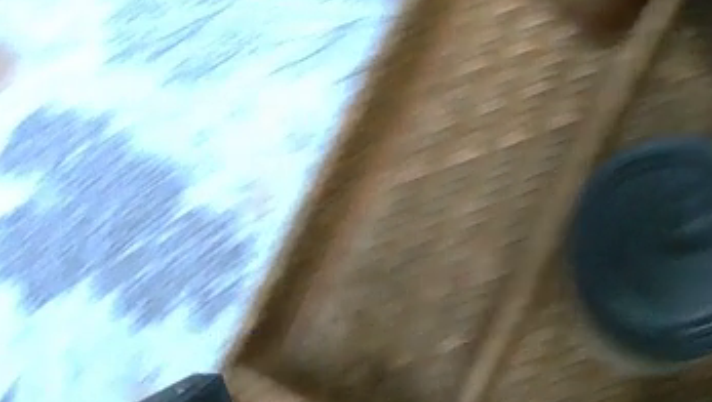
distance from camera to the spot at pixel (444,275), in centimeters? 35.7 cm
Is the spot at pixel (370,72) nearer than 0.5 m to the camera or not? yes
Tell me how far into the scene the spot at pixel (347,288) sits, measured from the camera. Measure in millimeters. 365 mm
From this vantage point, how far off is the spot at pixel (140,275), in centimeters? 38.8 cm
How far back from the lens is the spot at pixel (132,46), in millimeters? 414 mm
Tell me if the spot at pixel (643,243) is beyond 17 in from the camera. no
